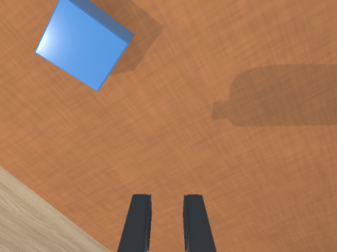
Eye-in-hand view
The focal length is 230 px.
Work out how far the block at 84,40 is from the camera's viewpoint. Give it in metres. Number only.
0.130
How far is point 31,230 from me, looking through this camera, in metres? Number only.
1.413
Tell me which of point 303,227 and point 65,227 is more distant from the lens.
point 65,227
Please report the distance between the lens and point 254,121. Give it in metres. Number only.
0.203
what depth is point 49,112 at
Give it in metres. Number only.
0.191
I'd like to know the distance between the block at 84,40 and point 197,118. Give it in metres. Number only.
0.110
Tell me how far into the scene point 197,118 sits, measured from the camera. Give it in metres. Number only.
0.199
